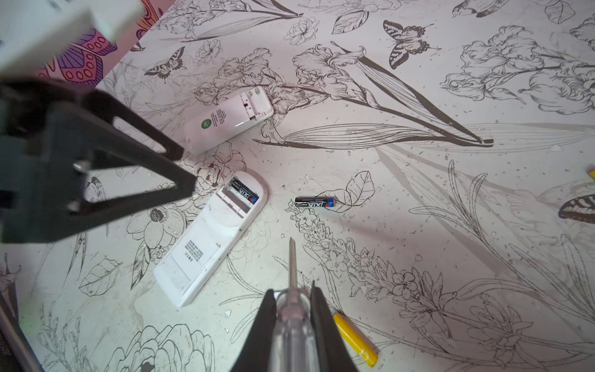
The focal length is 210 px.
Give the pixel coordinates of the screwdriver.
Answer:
(293, 267)

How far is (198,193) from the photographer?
27.8 cm

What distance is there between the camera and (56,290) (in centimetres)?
26.5

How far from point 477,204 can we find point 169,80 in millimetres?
480

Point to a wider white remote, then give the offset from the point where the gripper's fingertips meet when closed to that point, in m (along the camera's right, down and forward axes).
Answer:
[225,119], offset (-0.091, -0.131, 0.197)

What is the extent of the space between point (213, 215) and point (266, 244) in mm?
67

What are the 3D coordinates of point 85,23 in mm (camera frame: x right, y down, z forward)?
(-117, -84, 119)

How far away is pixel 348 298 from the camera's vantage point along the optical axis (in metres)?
0.196

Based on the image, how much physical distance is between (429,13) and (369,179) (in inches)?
10.61

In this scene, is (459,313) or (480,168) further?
(480,168)

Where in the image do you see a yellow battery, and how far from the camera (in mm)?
(356, 341), 175 mm

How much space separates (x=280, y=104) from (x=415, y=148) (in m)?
0.185

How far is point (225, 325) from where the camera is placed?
21.0 cm

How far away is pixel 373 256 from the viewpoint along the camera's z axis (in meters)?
0.205

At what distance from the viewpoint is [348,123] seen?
26.8 centimetres

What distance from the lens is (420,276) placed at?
7.51 inches

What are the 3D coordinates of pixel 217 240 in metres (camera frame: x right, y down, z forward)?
(-0.082, 0.061, 0.230)

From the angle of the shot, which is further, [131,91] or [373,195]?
[131,91]

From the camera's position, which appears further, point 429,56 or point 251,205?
point 429,56

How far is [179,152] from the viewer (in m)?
0.223
